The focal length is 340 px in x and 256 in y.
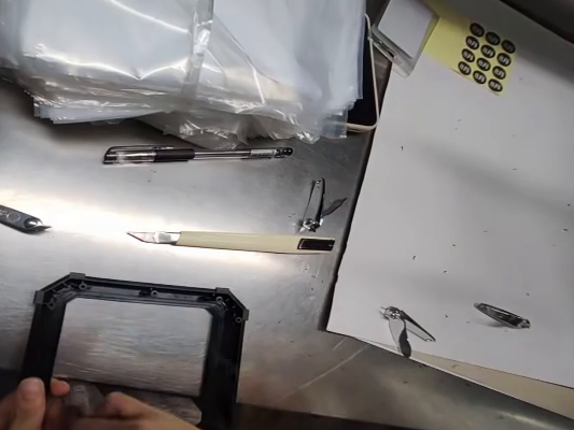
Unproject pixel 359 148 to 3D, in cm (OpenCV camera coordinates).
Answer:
(5.5, -7.5, 35.7)

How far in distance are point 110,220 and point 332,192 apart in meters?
0.189

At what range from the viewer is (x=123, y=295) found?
198 mm

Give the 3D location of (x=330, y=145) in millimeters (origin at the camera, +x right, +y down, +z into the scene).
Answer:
(31, -77, 339)

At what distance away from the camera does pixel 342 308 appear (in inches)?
11.82

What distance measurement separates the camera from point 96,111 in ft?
0.614

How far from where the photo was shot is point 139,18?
0.573ft

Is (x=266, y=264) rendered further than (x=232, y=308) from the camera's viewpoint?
Yes

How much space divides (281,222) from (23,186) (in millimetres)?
197

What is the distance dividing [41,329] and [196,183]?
0.171 metres

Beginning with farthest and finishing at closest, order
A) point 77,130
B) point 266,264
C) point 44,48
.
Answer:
point 266,264 > point 77,130 > point 44,48

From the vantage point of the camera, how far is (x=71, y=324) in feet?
0.579

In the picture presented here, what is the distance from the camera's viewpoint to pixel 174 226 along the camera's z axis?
0.233 m

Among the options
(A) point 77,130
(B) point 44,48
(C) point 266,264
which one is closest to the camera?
(B) point 44,48

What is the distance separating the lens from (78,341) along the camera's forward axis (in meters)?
0.177

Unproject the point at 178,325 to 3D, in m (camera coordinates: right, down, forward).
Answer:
(-0.066, 0.100, 0.220)

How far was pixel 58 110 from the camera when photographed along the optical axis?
7.01 inches

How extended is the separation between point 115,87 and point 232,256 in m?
0.165

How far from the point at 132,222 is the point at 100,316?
0.086 meters

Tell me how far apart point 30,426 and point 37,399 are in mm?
17

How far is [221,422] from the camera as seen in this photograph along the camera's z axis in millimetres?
213
